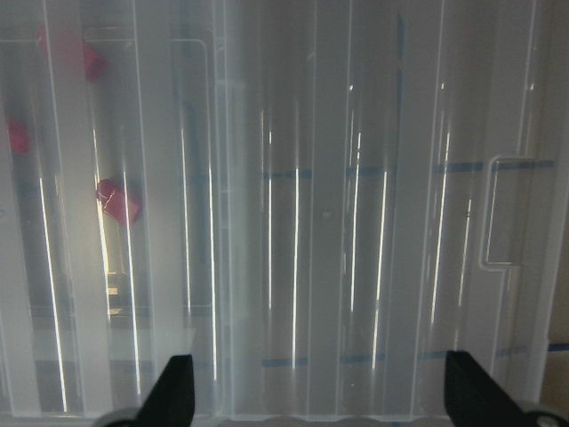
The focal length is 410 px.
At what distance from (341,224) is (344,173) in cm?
6.2

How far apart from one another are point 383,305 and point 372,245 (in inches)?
3.13

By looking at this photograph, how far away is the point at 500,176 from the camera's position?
1.588 ft

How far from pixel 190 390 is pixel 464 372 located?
0.091 metres

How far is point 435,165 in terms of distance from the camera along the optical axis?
1.576ft

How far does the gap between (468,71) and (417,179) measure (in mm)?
131

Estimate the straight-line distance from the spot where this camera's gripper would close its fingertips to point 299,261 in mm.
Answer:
342

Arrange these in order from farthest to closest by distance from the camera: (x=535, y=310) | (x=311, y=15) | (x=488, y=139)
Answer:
(x=535, y=310)
(x=488, y=139)
(x=311, y=15)

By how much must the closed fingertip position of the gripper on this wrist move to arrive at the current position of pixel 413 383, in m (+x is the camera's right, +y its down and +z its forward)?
(0.151, 0.166, 0.377)

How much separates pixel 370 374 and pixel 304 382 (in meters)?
0.086

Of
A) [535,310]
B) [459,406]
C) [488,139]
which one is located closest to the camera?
[459,406]

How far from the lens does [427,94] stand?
464mm

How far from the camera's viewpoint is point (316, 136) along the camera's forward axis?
47.2cm

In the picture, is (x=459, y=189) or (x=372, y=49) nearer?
(x=372, y=49)

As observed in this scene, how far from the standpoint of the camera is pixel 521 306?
51.7cm

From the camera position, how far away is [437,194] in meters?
0.487

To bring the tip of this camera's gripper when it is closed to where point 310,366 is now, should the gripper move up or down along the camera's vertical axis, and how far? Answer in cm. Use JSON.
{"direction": "down", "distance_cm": 14.1}

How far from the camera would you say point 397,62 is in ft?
1.499

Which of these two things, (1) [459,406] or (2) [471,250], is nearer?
(1) [459,406]

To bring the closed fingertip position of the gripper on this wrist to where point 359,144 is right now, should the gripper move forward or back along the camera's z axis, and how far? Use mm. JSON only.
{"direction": "forward", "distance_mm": 315}

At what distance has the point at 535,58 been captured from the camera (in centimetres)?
45.8

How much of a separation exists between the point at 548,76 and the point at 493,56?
0.224 ft

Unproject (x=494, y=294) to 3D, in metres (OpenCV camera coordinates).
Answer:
(0.256, 0.104, 0.513)

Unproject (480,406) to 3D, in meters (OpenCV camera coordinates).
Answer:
(0.055, 0.057, 0.118)

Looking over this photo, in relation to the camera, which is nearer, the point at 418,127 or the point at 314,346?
the point at 418,127

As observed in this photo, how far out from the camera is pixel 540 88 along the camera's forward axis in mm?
464

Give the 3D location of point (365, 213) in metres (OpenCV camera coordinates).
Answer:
(0.091, 0.004, 0.491)
